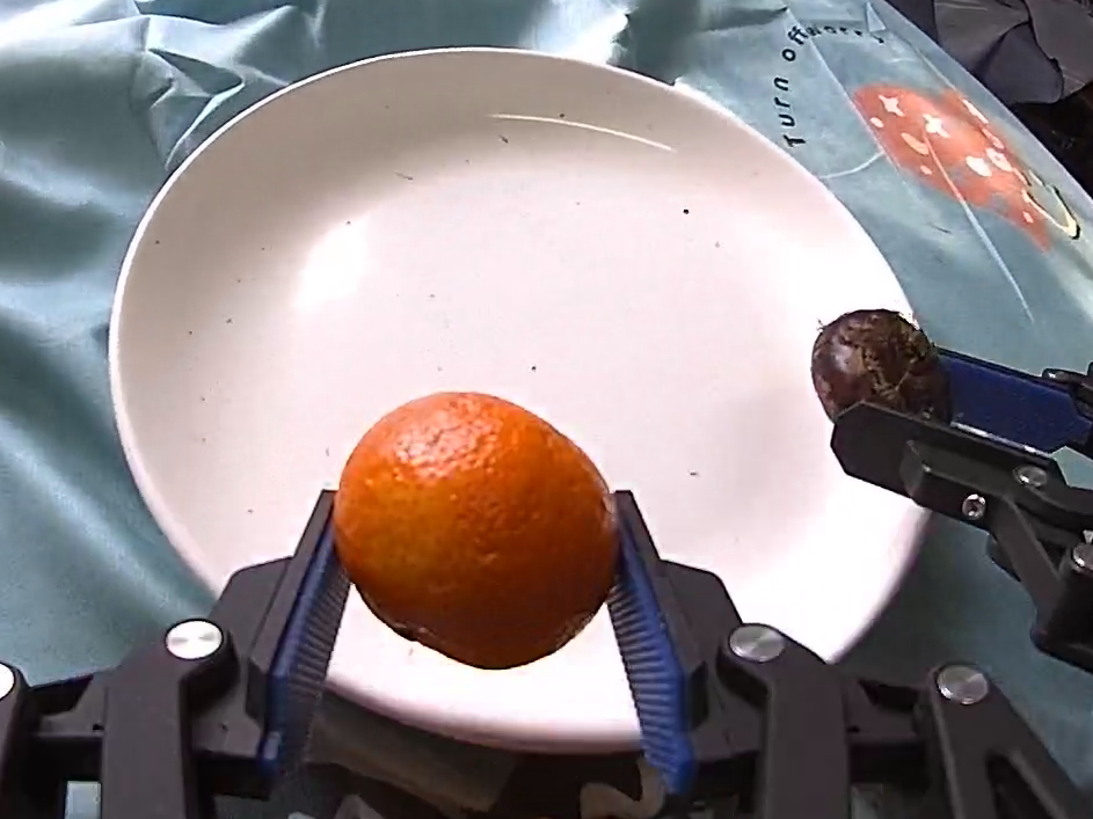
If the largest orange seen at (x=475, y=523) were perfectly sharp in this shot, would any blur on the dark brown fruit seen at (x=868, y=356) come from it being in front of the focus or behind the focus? behind the focus
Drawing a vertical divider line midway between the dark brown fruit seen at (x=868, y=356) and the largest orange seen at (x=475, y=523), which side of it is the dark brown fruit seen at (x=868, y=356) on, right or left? right
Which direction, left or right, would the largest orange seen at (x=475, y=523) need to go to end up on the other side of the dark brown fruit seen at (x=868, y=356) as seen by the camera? right
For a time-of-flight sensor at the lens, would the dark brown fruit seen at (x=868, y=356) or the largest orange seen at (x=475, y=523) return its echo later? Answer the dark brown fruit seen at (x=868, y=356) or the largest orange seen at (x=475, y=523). the dark brown fruit
